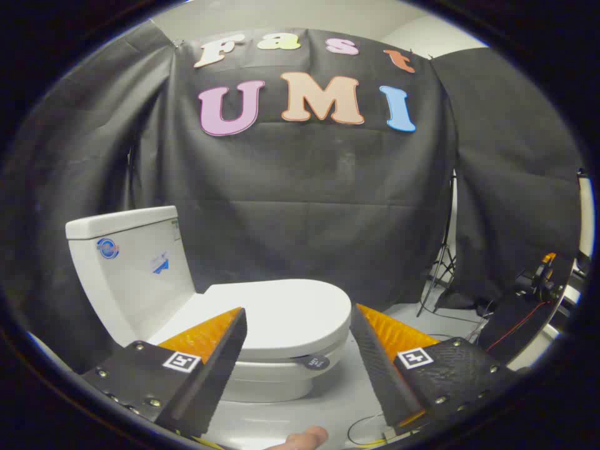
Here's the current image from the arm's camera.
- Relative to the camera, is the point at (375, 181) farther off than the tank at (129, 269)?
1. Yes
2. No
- 1
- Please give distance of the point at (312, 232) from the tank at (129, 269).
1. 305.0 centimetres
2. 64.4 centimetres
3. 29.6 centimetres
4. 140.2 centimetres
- 2
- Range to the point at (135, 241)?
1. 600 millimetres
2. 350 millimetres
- 2
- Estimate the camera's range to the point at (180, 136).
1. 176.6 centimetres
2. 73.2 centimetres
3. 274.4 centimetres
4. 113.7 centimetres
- 2
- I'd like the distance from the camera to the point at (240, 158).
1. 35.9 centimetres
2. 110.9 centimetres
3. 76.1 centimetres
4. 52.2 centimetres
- 3
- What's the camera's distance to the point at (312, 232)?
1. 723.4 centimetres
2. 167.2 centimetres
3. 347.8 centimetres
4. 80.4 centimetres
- 4
